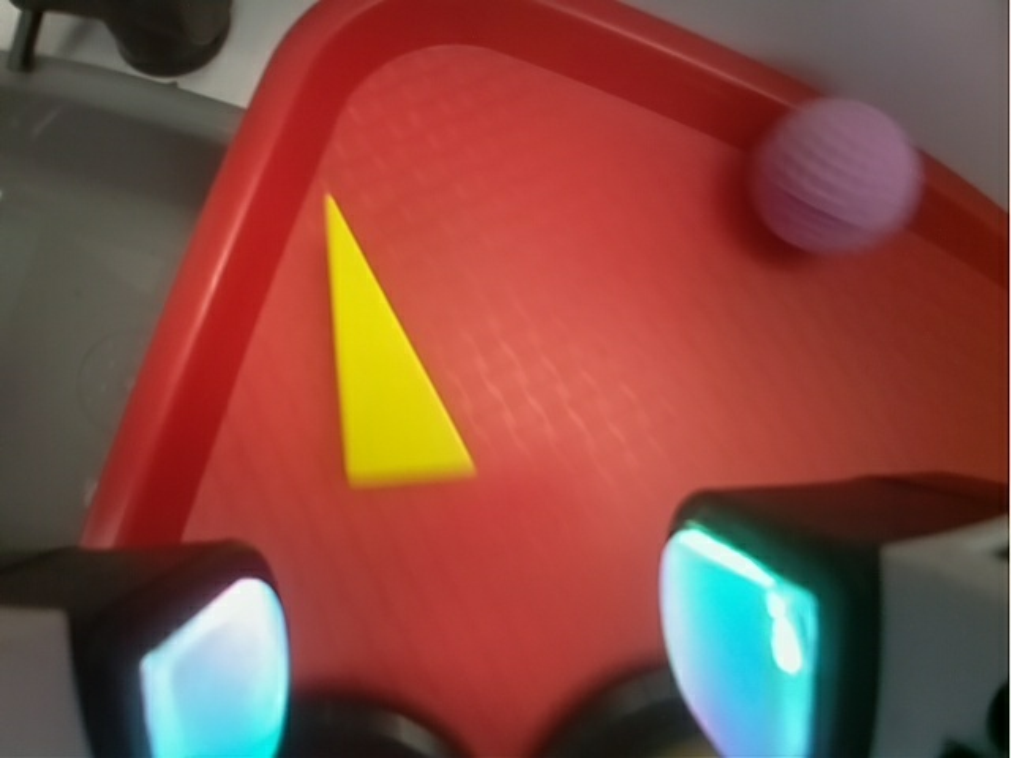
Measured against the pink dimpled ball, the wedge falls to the left in the image.
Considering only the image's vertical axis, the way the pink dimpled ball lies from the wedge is up.
